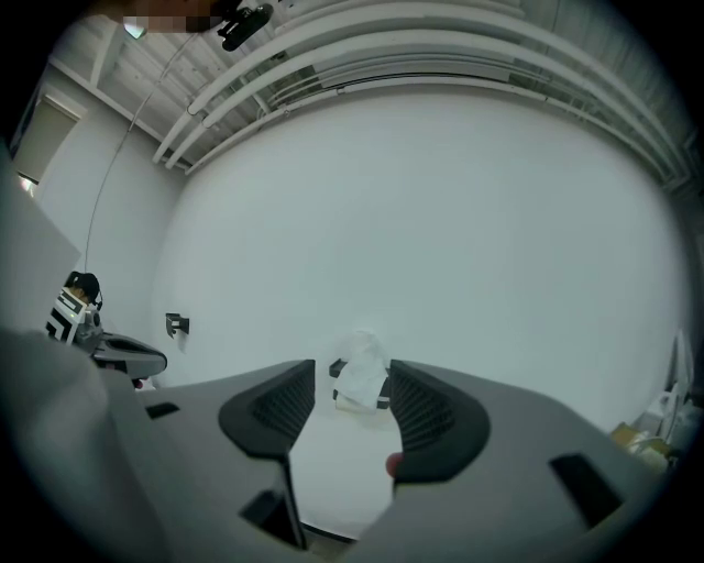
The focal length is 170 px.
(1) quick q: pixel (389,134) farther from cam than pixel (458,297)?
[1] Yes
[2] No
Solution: [1] Yes
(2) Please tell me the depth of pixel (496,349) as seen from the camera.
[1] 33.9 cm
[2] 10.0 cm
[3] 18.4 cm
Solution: [1] 33.9 cm
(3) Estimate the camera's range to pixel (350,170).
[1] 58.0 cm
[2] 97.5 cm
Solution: [1] 58.0 cm
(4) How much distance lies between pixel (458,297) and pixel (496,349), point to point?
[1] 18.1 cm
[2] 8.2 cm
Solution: [1] 18.1 cm
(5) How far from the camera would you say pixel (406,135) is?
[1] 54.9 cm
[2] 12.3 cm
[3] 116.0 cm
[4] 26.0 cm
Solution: [1] 54.9 cm
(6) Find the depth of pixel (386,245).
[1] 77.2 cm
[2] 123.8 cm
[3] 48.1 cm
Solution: [3] 48.1 cm
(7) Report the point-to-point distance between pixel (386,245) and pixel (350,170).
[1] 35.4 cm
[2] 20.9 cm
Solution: [1] 35.4 cm
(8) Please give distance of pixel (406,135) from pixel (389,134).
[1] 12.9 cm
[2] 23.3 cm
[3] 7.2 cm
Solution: [3] 7.2 cm
